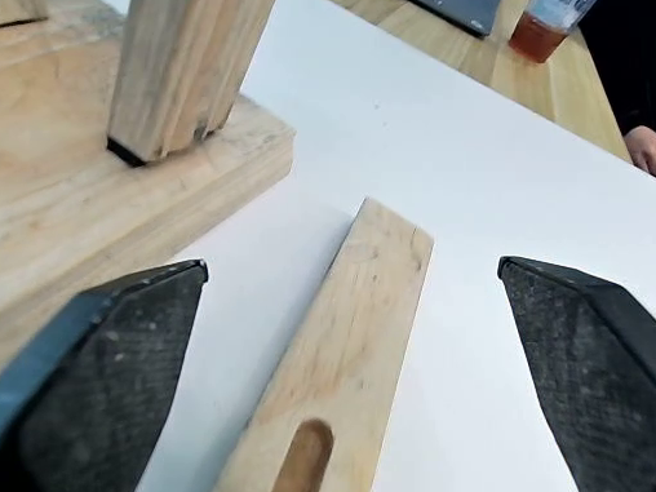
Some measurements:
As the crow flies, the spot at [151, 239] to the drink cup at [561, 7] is 60.2 cm.
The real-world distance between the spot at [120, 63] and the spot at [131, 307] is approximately 9.5 cm.
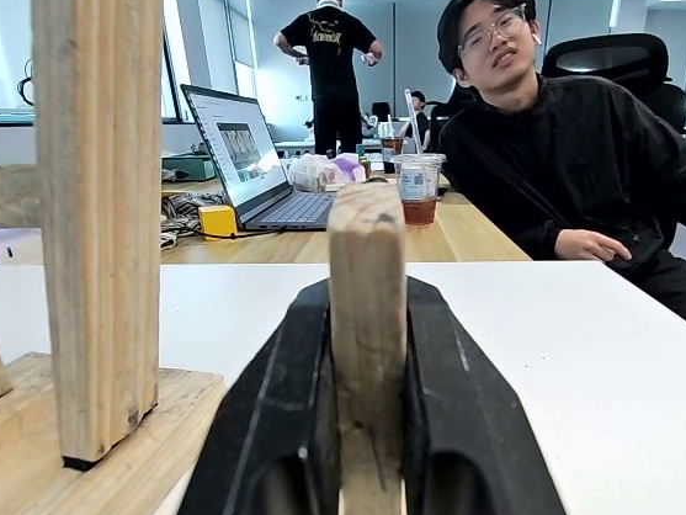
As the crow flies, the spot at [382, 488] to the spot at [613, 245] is 86.1 cm.
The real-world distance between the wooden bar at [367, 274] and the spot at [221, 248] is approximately 49.5 cm.
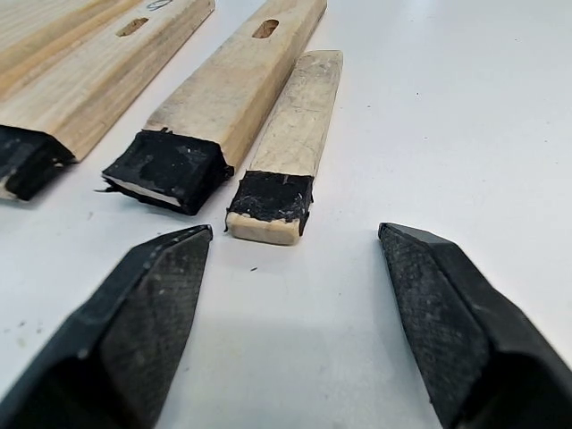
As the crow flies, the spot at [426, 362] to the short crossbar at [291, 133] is 9.6 cm.
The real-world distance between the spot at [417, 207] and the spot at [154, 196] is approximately 10.4 cm.
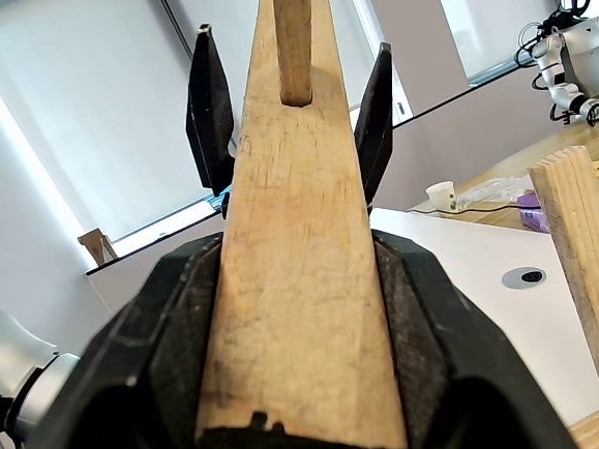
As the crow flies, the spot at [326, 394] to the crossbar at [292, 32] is 10.8 cm.
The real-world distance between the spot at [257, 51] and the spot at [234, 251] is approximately 10.4 cm.
